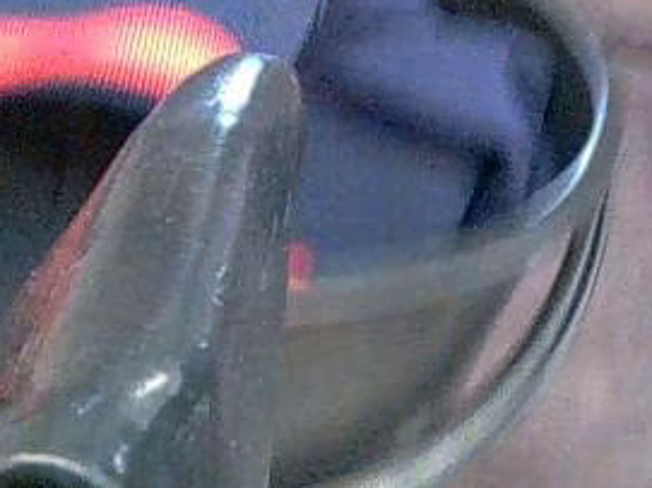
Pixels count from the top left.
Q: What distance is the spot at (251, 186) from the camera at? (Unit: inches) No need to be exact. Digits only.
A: 3
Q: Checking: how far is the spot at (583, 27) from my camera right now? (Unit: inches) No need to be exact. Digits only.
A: 12
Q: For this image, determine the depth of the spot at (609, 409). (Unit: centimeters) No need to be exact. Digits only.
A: 64
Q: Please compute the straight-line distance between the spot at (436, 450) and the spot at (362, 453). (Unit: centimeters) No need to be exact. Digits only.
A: 2
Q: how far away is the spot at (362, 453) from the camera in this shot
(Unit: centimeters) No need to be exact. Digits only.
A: 24
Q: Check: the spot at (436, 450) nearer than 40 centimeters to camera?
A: yes
